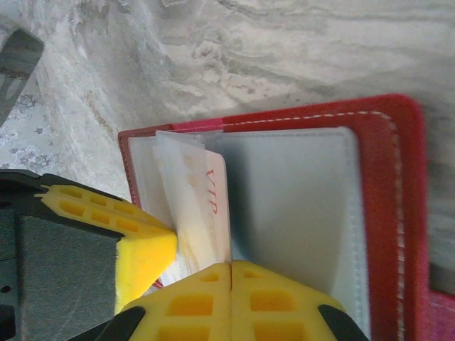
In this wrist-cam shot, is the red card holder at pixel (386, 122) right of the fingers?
Yes.
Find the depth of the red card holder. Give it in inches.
The camera is 2 inches from the red card holder.
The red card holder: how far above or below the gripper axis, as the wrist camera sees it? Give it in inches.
Offset is 2 inches up.
